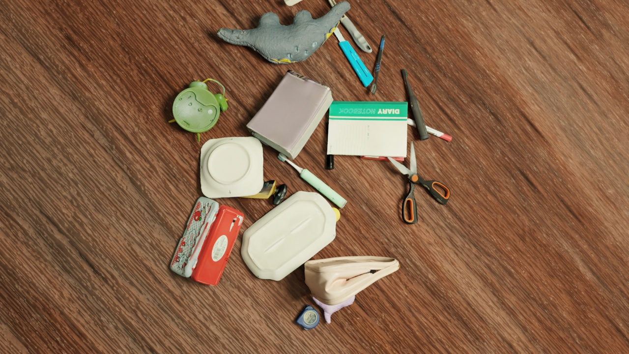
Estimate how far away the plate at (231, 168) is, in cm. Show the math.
Edge pixels: (199, 167), (263, 167)
Physical size across the view: about 16.2 cm
Apparent size = 263 - 199 = 64 px
Focal length: about 450 px
Depth = focal length * physical size / apparent size = 450 * 16.2 / 64 = 113.9 cm
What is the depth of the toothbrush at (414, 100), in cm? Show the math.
Edge pixels: (403, 69), (425, 140)
Physical size across the view: about 20.7 cm
Apparent size = sqrt((425 - 403)^2 + (140 - 69)^2) = 74 px
Depth = focal length * physical size / apparent size = 450 * 20.7 / 74 = 125.9 cm
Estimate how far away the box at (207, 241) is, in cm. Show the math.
Edge pixels: (223, 204), (192, 279)
Physical size across the view: about 20.5 cm
Apparent size = sqrt((223 - 192)^2 + (279 - 204)^2) = 81 px
Depth = focal length * physical size / apparent size = 450 * 20.5 / 81 = 113.9 cm
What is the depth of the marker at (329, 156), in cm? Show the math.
Edge pixels: (328, 121), (327, 169)
Physical size across the view: about 13.0 cm
Apparent size = sqrt((328 - 327)^2 + (169 - 121)^2) = 48 px
Depth = focal length * physical size / apparent size = 450 * 13.0 / 48 = 121.9 cm
